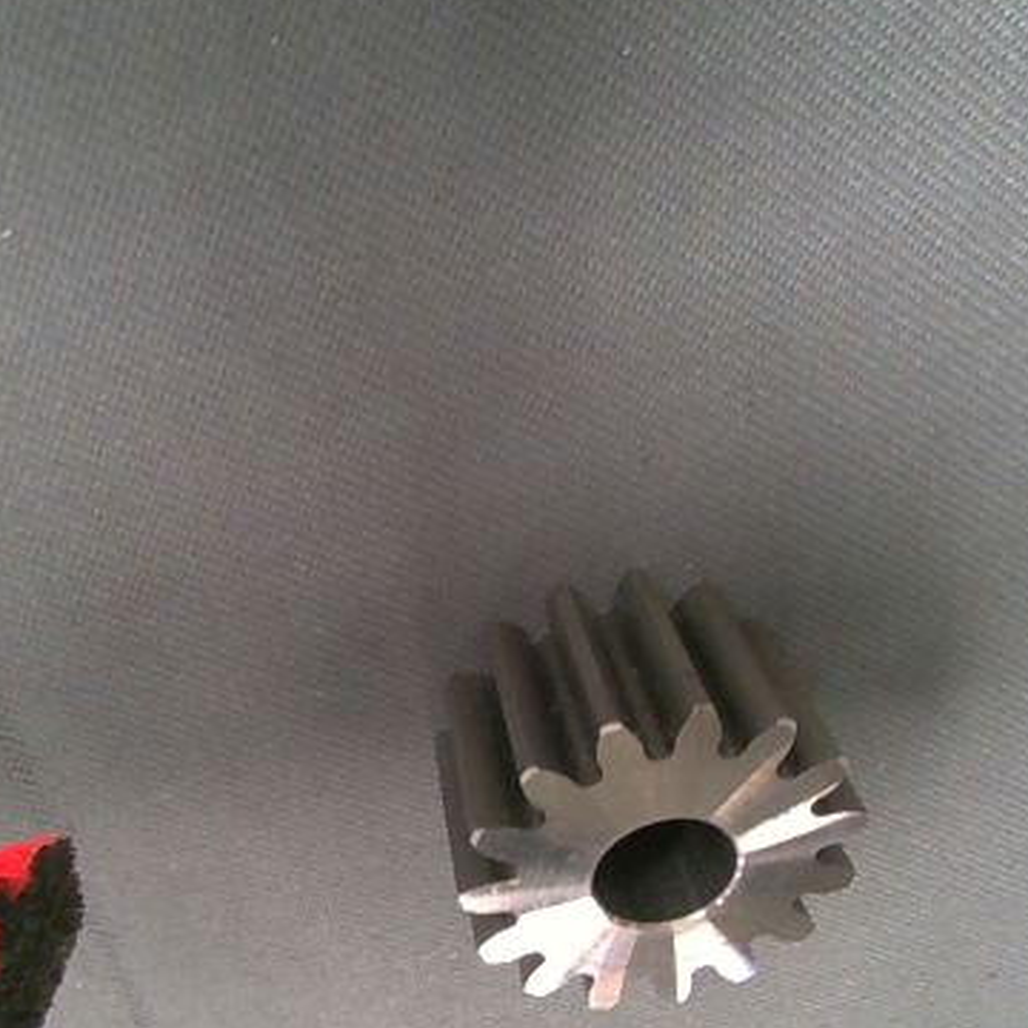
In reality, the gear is 4cm wide.
